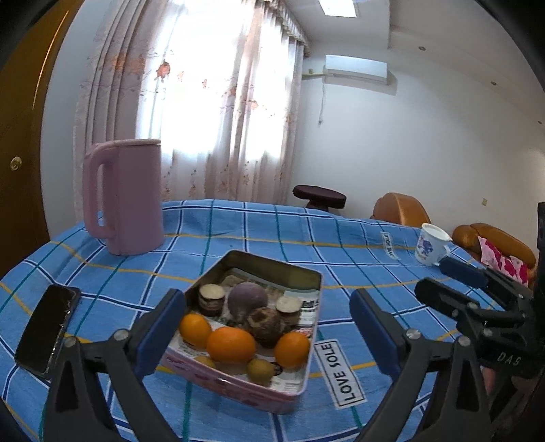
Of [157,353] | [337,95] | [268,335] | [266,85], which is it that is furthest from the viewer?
[337,95]

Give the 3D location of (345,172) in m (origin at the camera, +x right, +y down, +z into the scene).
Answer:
(0.999, -0.758, 2.417)

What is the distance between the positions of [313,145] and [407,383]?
2.765 metres

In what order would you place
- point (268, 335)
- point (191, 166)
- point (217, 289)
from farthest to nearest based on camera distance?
point (191, 166), point (217, 289), point (268, 335)

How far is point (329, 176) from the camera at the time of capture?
251.6 cm

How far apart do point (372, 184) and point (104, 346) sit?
2730 millimetres

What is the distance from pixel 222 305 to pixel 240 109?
5.117 feet

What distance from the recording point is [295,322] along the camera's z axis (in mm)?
242

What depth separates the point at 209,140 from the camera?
50.57 inches

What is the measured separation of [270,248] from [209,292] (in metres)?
0.212

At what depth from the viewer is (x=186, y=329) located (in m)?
0.187

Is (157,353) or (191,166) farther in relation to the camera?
(191,166)

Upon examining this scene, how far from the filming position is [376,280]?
1.198 ft

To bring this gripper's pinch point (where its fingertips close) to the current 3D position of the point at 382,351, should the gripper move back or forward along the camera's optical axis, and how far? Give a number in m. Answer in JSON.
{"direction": "back", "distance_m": 0.063}

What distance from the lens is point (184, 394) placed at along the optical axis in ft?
0.449

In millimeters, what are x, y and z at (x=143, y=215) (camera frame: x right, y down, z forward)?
(-228, -33, 338)

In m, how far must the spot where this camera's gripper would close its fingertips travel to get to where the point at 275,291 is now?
0.188

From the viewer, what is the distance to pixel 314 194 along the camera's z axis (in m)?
2.113

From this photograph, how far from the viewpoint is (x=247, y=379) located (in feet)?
0.548

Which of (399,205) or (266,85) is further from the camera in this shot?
(266,85)

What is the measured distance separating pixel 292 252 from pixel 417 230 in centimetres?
46.7

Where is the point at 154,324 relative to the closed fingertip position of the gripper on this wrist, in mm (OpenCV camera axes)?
(-48, 5, -57)

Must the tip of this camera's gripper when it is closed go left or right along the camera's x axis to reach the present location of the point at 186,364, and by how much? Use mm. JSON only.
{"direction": "left", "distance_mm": 68}

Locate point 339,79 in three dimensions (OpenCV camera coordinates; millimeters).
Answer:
(942, -1980, 2035)

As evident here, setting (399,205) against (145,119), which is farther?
(399,205)

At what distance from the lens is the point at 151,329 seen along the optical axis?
0.070m

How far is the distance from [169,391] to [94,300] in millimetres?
175
